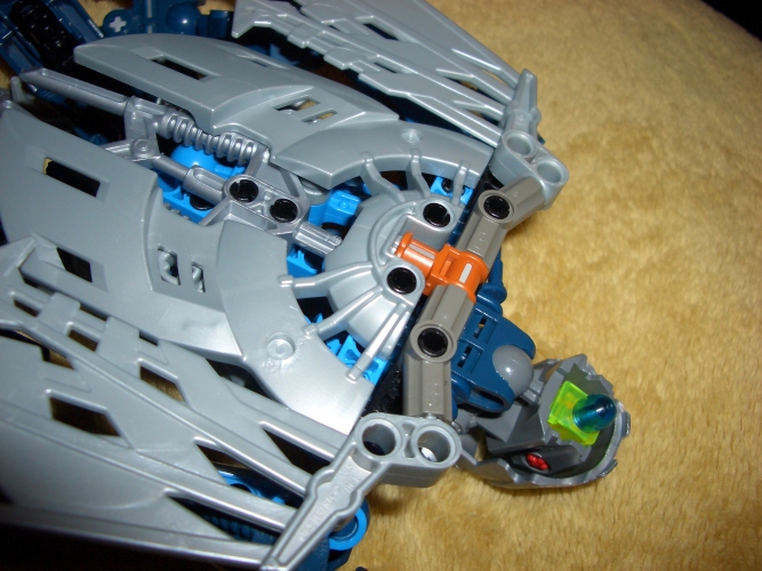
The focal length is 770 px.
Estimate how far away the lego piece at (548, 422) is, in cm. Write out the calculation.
Endpoints: (453, 424), (630, 424)
Actual span ≈ 3.5 cm
Span in the image = 630 − 453 = 177 px
Distance = focal length × actual span ÷ span in the image = 770 × 3.5 ÷ 177 = 15.2 cm
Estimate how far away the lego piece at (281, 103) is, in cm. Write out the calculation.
Endpoints: (115, 37), (473, 187)
Actual span ≈ 7.6 cm
Span in the image = √((473 − 115)² + (187 − 37)²) = 388 px
Distance = focal length × actual span ÷ span in the image = 770 × 7.6 ÷ 388 = 15.1 cm
